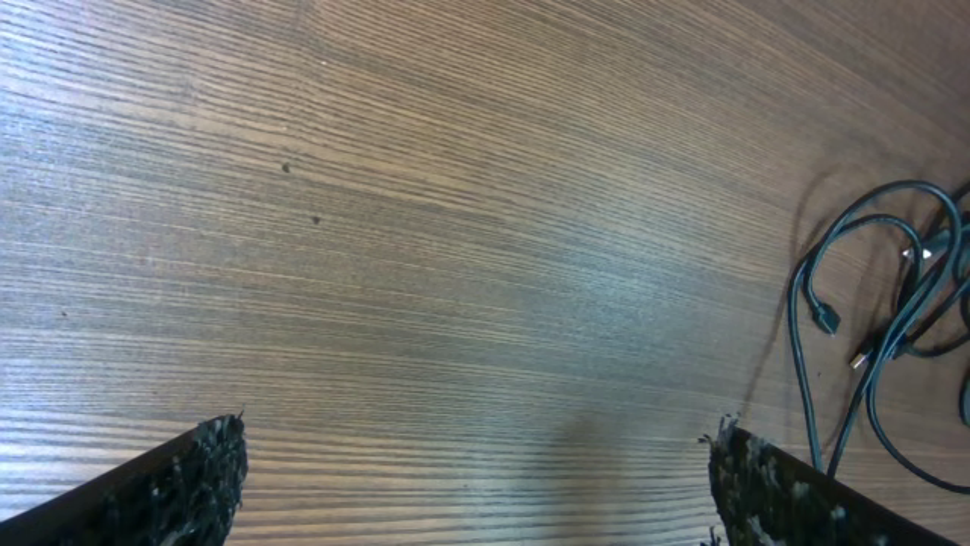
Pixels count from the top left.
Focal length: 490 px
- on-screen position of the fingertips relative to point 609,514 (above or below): above
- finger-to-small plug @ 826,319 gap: 36.6 cm
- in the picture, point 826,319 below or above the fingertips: above
